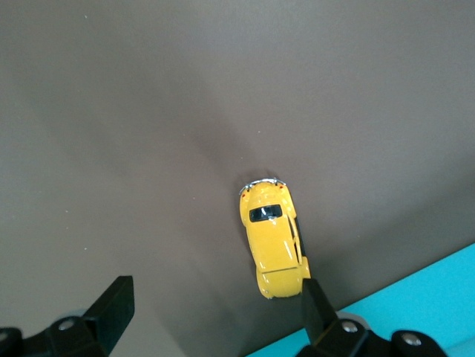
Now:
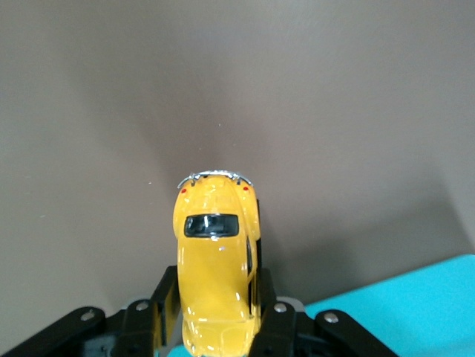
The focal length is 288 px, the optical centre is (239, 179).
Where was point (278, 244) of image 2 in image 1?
[330, 240]
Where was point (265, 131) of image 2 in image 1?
[305, 132]
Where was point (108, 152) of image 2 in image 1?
[149, 174]
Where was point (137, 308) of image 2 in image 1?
on the gripper
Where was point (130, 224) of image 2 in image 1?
[178, 243]
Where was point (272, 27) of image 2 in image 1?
[300, 33]
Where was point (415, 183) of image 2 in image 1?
[456, 161]
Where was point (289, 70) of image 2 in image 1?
[322, 71]
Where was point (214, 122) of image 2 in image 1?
[253, 130]
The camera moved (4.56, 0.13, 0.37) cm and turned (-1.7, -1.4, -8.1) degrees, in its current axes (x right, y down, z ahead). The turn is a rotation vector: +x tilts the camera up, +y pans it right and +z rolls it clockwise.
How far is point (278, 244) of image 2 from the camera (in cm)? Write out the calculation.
In image 1: (330, 240)
Lens distortion: small
Without the rotation = (330, 240) rotated by (1.7, 1.4, 8.1) degrees = (328, 244)
Parallax in x = 328 - 278 = 50 px
Pixels from centre = 328 - 239 = 89 px
Depth = (focal length · move right - pixels from centre · move ahead) / parallax = (288 · 4.56 - 89 · 0.37) / 50 = (1313.28 - 32.93) / 50 = 1280.35 / 50 = 25.6 cm
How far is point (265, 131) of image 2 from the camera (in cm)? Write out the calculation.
In image 1: (305, 132)
Lens distortion: small
Without the rotation = (305, 132) rotated by (1.7, 1.4, 8.1) degrees = (319, 133)
Parallax in x = 319 - 265 = 54 px
Pixels from centre = 319 - 239 = 80 px
Depth = (focal length · move right - pixels from centre · move ahead) / parallax = (288 · 4.56 - 80 · 0.37) / 54 = (1313.28 - 29.6) / 54 = 1283.68 / 54 = 23.8 cm
